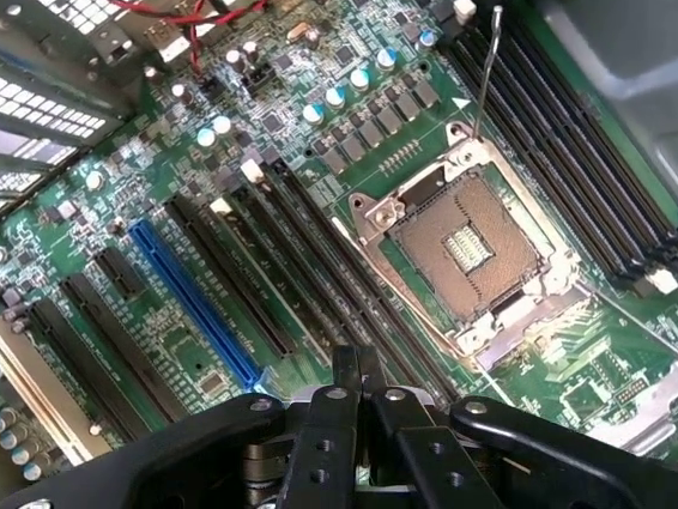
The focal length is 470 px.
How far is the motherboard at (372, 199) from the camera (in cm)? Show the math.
True span ≈ 30.5 cm
Edges: (22, 207), (669, 194)
Span in pixels = √((669 − 22)² + (207 − 194)²) = 647 px
Distance from the camera = focal length × true span / span in pixels = 470 × 30.5 / 647 = 22.2 cm
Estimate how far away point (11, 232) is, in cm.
22.4
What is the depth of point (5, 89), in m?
0.145
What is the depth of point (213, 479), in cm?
9.4
